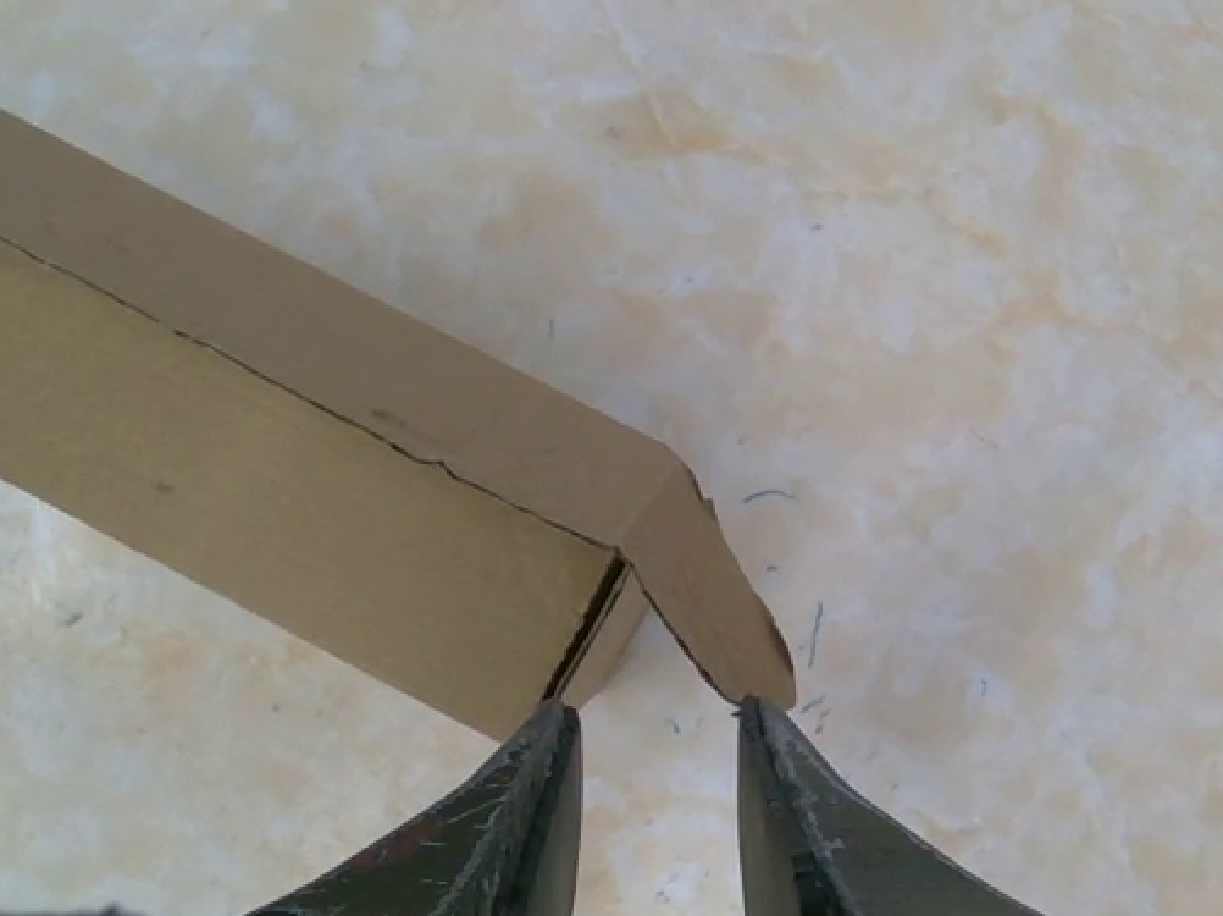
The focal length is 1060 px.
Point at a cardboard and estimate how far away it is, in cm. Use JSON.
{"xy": [401, 499], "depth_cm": 20.8}
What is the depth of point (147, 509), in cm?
20.9
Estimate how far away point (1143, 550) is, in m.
0.404
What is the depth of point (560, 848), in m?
0.123
